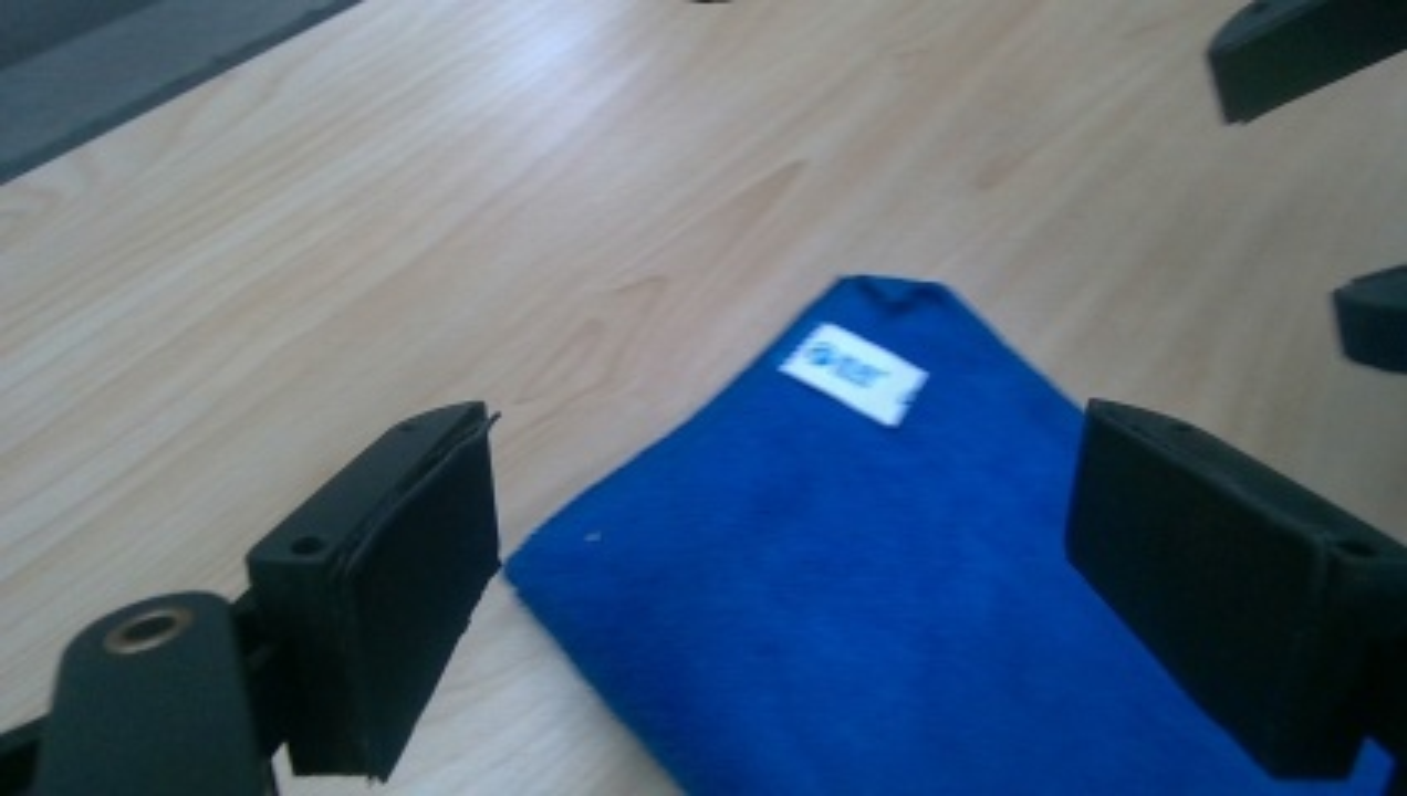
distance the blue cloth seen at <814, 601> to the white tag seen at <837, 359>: 3in
